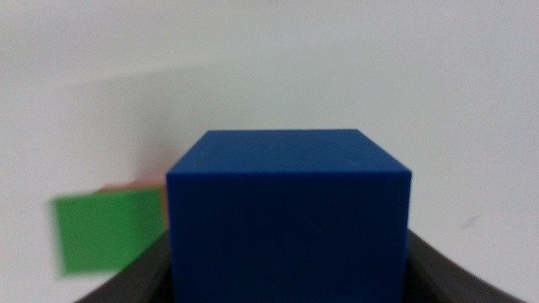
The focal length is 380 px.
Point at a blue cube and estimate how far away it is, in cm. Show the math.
Position in the image: (289, 198)
Endpoints: (169, 216), (407, 216)
Span in the image = 407 - 169 = 238 px
True span ≈ 5.6 cm
Depth = focal length * true span / span in the image = 380 * 5.6 / 238 = 8.9 cm
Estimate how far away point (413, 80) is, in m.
0.301
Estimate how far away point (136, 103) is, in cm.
31.6
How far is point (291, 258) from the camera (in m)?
0.090
